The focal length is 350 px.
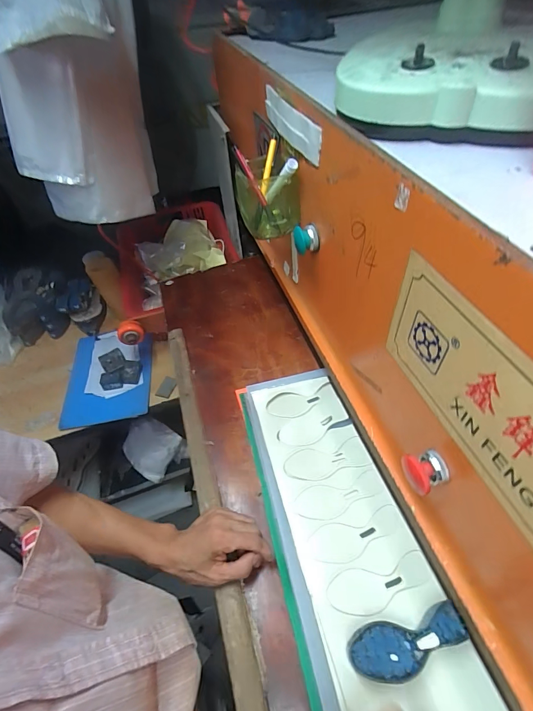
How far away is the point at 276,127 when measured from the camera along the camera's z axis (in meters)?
0.499

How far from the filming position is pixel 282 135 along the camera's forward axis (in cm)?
48.5

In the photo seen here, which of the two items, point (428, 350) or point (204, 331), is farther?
point (204, 331)

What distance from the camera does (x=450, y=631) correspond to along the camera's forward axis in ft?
1.250

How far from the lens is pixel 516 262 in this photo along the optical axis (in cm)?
20.0

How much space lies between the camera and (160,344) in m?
1.066

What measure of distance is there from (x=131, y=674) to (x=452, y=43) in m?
0.605

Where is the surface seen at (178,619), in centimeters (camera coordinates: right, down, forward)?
(-8.3, 24.9, 33.6)

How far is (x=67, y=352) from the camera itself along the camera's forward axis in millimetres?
1060

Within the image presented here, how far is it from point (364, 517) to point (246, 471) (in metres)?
0.197

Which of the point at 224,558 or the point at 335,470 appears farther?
the point at 335,470

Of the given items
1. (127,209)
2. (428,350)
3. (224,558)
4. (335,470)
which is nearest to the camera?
(428,350)

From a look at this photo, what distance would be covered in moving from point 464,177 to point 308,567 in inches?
18.77

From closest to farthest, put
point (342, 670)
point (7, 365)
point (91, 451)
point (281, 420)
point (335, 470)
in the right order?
point (342, 670) < point (335, 470) < point (281, 420) < point (7, 365) < point (91, 451)

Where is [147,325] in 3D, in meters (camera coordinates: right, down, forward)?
(-0.301, -0.076, 0.894)

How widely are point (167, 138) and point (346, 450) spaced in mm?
1448

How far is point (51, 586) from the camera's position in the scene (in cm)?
26.7

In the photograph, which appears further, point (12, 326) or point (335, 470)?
point (12, 326)

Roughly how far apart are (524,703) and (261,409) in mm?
423

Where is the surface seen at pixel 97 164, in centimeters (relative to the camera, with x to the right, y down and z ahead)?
(-29.9, -33.8, 62.9)

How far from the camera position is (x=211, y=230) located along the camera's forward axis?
1262 mm

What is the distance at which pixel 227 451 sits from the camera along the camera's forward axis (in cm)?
60.4

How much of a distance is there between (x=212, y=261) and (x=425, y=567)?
0.947 metres
